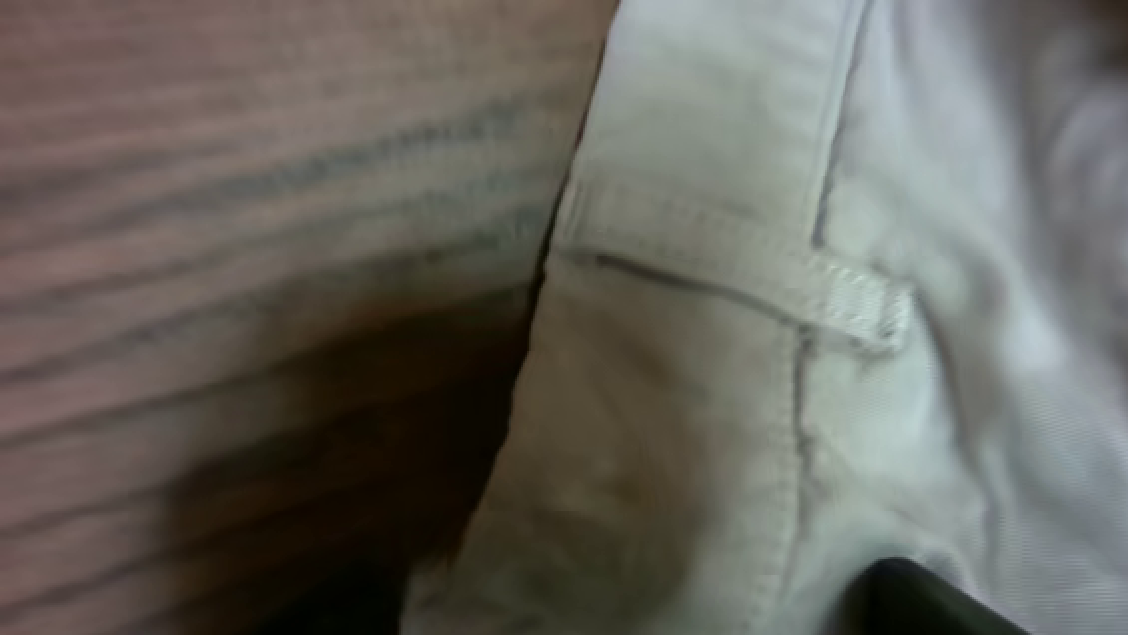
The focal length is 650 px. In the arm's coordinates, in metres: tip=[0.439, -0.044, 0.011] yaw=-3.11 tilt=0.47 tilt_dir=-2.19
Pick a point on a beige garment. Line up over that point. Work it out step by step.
Beige garment: at (899, 350)
Going straight down, the gripper lands at: (631, 594)
Offset right in the picture ≈ 0.036 m
Offset up in the picture ≈ 0.037 m
Picture right, in the arm's axes = (cos(yaw), sin(yaw)) = (cos(-3.11), sin(-3.11)) = (-1.000, -0.032)
Picture up, in the arm's axes = (-sin(yaw), cos(yaw)) = (0.032, -1.000)
Move = offset right · picture right + offset up · picture up = 0.036 · (-1.000, -0.032) + 0.037 · (0.032, -1.000) = (-0.035, -0.038) m
Target = tip + move = (0.439, -0.044) + (-0.035, -0.038) = (0.404, -0.082) m
Length of the move = √((-0.035)² + (-0.038)²) = 0.052 m
Already lined up (within 0.02 m)? 0.052 ≥ 0.02, so no
